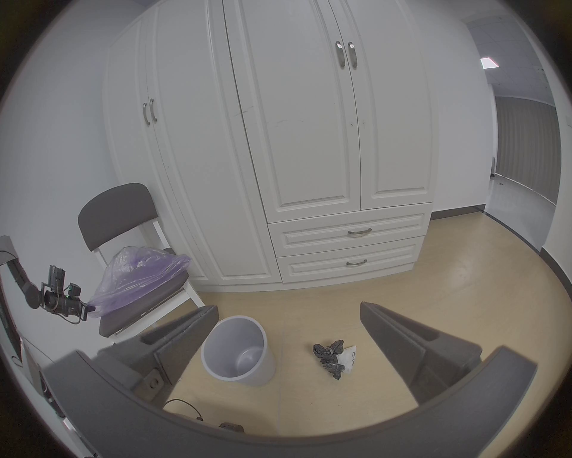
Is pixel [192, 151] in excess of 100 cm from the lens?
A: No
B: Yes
A: No
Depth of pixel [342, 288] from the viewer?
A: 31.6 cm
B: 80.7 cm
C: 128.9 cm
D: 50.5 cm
B: 80.7 cm
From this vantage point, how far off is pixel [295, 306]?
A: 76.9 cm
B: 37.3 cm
A: 76.9 cm
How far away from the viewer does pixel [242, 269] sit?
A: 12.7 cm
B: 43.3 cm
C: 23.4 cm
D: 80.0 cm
D: 80.0 cm
